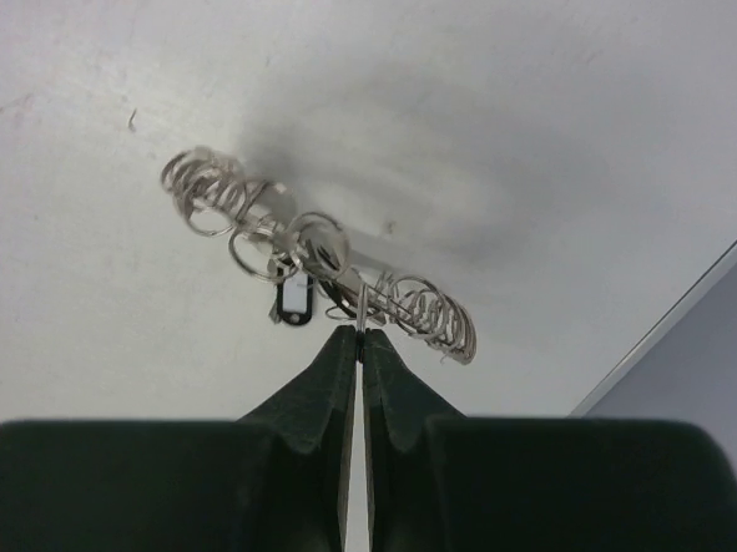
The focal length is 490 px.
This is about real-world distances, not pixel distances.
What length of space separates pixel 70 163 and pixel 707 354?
16.01 inches

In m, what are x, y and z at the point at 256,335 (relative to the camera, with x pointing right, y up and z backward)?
(-0.073, -0.039, -0.320)

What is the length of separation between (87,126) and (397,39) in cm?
16.3

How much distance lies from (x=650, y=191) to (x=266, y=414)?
0.862ft

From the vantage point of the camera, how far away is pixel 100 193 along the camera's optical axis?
26.9 cm

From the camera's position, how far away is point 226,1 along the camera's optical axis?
22.0 centimetres

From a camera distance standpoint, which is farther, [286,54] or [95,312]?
[95,312]

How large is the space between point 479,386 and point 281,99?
22.9 centimetres

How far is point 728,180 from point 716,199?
0.012 meters

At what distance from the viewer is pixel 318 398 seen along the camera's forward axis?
3.45 inches

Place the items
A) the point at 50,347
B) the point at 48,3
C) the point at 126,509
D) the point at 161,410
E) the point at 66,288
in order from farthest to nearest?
the point at 161,410 > the point at 50,347 > the point at 66,288 > the point at 48,3 > the point at 126,509

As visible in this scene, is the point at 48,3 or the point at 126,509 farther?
the point at 48,3

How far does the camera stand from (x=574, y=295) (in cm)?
30.4

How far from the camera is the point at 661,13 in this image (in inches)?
8.76

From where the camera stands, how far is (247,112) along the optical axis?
0.246 meters

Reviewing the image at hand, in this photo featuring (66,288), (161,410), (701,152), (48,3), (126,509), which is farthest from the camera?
(161,410)

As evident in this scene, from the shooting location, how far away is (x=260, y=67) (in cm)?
23.5

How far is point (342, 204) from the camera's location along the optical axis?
0.273m

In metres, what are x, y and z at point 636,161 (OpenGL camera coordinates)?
(0.143, 0.061, -0.259)

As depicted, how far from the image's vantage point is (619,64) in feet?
0.767

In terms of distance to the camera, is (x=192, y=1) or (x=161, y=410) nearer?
(x=192, y=1)

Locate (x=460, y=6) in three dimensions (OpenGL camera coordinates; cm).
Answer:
(4.2, 12.3, -22.2)

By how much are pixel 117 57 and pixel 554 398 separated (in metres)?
0.339
